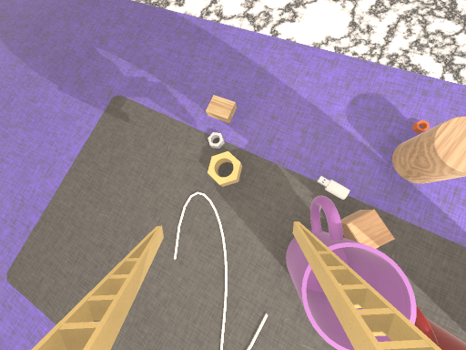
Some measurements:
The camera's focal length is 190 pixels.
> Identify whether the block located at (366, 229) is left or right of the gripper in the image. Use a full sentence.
Compared with the jaws, the block located at (366, 229) is off to the right.
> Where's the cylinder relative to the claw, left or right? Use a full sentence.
To center on the cylinder, the arm must translate right.
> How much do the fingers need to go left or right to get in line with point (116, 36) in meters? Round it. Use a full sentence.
The lateral offset of point (116, 36) from the gripper fingertips is 0.19 m to the left.
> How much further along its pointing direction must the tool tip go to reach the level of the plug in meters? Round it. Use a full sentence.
In the gripper's forward direction, the gap from the tips to the plug measures 0.10 m.
